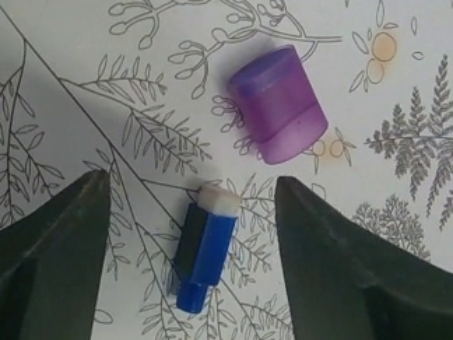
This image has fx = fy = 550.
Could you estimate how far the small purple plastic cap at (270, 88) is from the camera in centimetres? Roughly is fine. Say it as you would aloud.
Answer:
seventeen centimetres
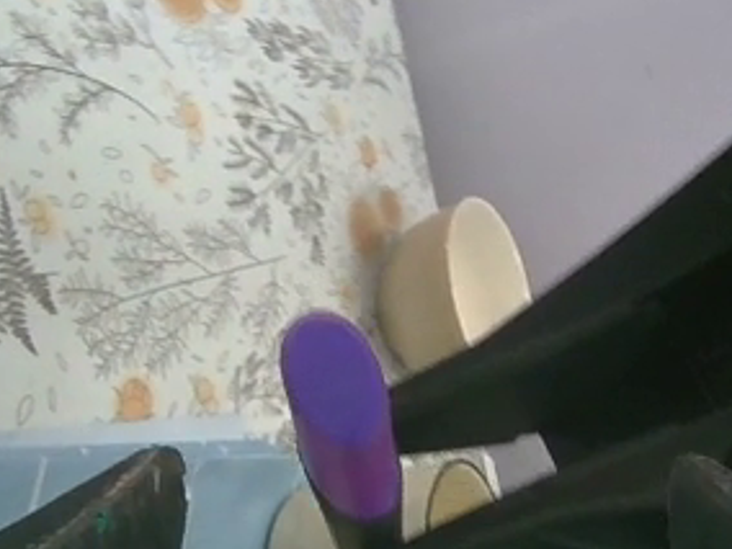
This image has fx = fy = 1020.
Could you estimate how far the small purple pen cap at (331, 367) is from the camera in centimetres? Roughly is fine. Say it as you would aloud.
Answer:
sixteen centimetres
